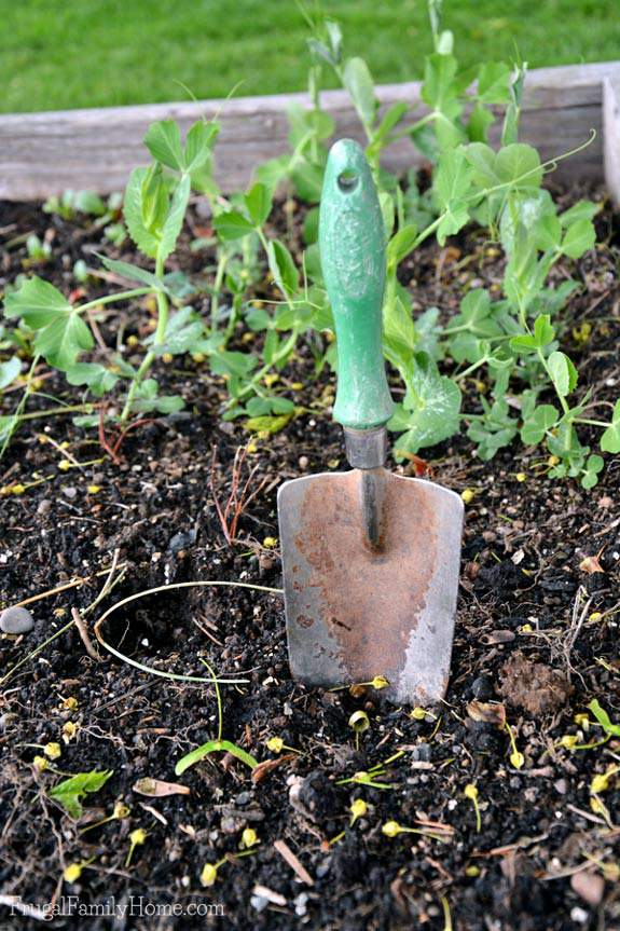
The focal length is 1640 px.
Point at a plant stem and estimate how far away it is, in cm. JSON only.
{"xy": [156, 341], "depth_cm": 88.2}
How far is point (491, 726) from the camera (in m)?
0.720
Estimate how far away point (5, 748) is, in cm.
73.6
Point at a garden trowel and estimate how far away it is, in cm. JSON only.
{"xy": [364, 510], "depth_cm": 75.1}
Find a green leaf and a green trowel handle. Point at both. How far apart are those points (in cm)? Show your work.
Green leaf: pixel (426, 408), depth: about 81.8 cm
Green trowel handle: pixel (356, 286), depth: about 67.0 cm
Gap in the image plane: about 5.9 cm
Depth gap = 81.8 - 67.0 = 14.8 cm
Straight-line distance = sqrt(gap in the image plane^2 + depth gap^2) = sqrt(5.9^2 + 14.8^2) = 15.9 cm
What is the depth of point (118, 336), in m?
0.996
